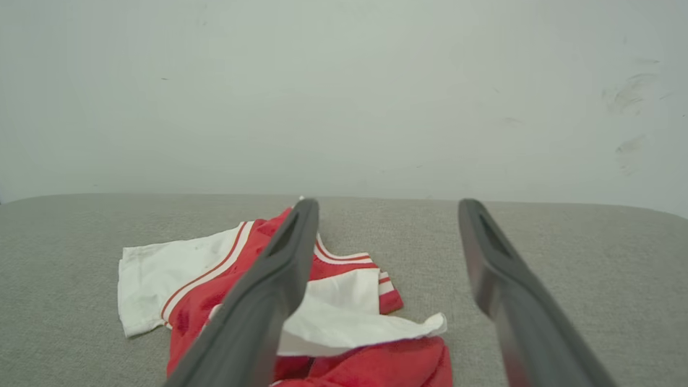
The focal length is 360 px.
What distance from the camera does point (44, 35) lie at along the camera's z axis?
0.735 meters

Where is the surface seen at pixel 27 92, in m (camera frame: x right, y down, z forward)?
(-0.682, -0.219, 0.805)

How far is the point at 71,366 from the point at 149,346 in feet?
0.181

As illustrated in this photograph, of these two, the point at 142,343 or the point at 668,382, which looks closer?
the point at 668,382

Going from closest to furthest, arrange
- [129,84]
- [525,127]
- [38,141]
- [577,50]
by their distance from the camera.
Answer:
1. [577,50]
2. [525,127]
3. [129,84]
4. [38,141]

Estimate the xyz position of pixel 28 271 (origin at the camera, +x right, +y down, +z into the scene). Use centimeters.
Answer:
(-33.7, 8.3, 40.3)

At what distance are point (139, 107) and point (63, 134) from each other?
0.741 ft

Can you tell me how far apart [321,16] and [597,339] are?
1.926 ft

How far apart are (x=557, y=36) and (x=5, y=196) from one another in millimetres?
1316

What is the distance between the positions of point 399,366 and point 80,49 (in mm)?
855

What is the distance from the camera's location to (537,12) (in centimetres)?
50.7

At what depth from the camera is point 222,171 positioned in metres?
0.771

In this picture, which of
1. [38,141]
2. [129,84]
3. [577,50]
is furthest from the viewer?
[38,141]

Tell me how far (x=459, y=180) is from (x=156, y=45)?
0.627 meters

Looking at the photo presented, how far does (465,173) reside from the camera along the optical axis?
0.646 m

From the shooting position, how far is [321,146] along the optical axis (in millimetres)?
693

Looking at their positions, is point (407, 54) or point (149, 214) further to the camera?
point (407, 54)

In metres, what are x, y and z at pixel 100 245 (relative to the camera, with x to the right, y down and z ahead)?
(-0.283, 0.061, 0.437)

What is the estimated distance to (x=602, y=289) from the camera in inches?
11.21

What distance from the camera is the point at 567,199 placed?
0.618 m

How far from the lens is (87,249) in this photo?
43.2 cm

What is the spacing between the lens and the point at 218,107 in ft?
2.332

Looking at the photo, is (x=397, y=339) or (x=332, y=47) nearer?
(x=397, y=339)
